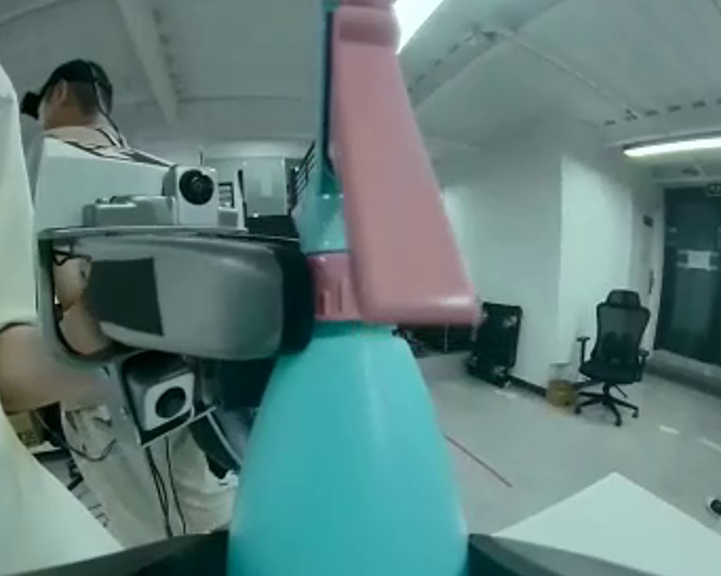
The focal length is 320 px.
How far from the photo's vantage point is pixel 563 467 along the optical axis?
1785 millimetres

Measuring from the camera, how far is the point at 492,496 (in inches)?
61.87

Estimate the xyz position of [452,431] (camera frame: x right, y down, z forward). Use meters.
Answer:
(0.792, 1.166, 2.420)

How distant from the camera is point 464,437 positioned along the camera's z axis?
230.6 cm

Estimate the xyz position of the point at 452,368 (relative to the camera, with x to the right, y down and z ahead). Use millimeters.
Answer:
(1174, 973, 3864)

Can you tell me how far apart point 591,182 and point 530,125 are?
2.840ft

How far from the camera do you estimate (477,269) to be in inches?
159.05

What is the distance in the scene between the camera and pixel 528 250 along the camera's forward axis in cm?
334.0

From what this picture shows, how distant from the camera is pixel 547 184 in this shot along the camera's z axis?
10.207 ft

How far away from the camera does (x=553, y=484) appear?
1.62 metres

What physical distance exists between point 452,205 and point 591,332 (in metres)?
2.39

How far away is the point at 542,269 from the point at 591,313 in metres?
0.78

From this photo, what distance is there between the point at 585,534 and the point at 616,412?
2889 millimetres

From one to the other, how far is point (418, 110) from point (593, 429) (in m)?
3.32

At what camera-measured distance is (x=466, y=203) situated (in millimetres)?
4185

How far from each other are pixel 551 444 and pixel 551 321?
1.37 m

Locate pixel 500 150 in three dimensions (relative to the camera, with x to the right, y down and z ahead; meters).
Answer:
(1.595, -1.649, 3.636)

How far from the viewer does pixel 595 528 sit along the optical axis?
0.41 metres
